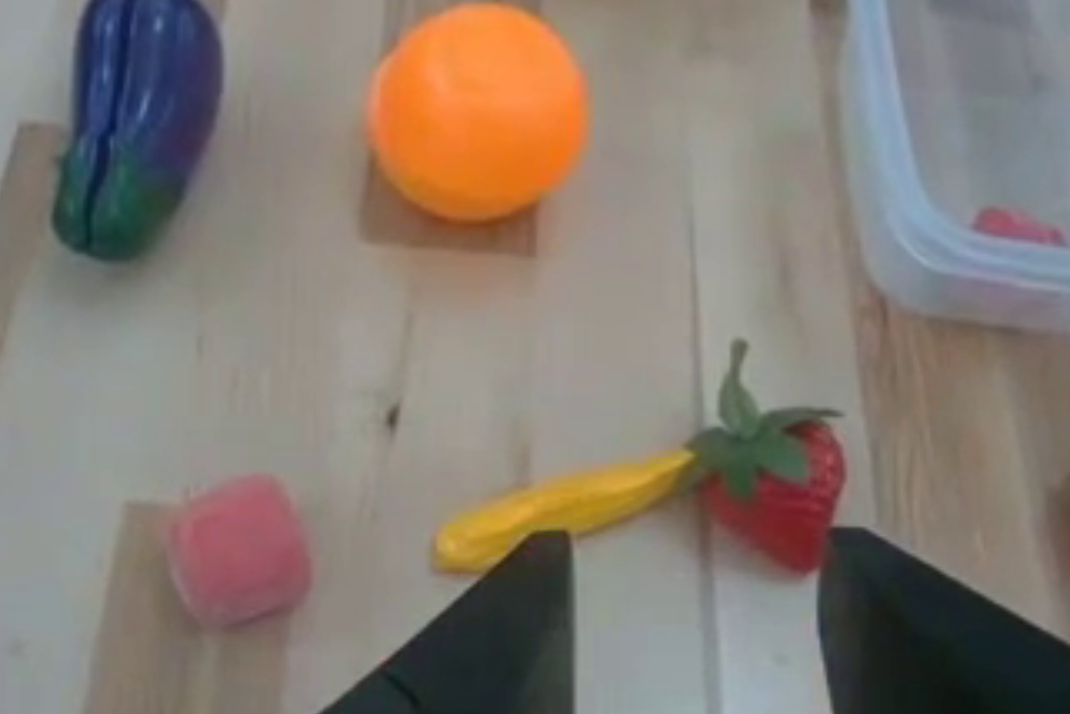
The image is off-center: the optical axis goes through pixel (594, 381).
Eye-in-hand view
(1) What would the coordinates of the purple eggplant be in the camera's reference frame (x forward, y left, z up), in cm?
Solution: (25.0, 10.7, 6.4)
(2) Give the yellow pepper's coordinates in the camera frame, in cm, with axes x forward, y left, z up.
Solution: (24.7, 0.7, -2.7)
